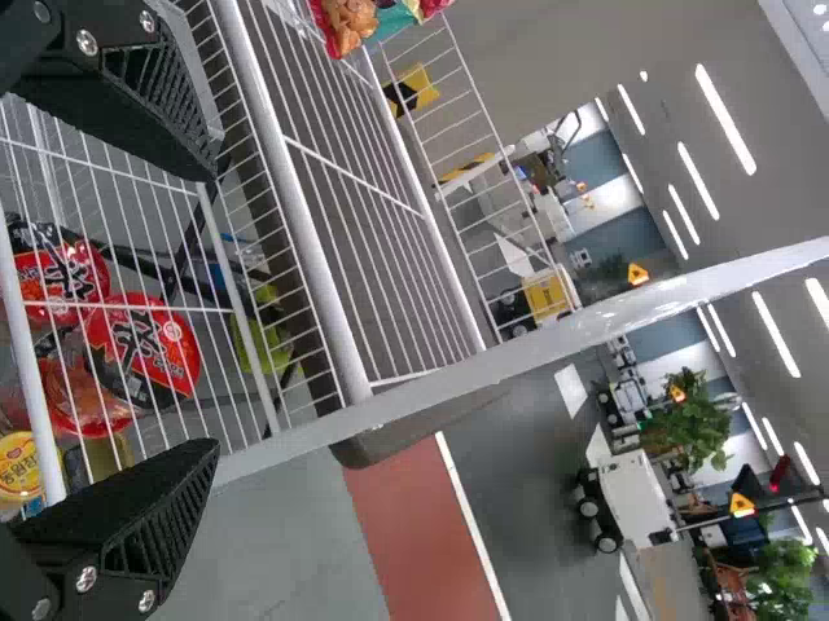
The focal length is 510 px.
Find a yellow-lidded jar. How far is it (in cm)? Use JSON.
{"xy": [18, 453], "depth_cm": 55.6}
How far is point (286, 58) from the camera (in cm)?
39.0
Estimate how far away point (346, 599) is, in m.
1.58
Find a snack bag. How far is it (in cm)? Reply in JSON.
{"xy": [346, 22], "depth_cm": 48.0}
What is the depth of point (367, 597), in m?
1.68
